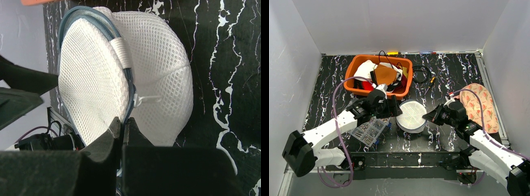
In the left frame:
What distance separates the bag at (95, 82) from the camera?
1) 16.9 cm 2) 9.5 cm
1

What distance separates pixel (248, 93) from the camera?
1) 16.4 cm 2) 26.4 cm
1

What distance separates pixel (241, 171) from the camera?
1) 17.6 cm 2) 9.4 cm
1

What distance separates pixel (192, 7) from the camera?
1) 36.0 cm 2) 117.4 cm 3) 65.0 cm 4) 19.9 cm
4

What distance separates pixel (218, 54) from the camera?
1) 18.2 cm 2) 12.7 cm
1

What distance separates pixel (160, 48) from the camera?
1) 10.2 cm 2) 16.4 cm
2

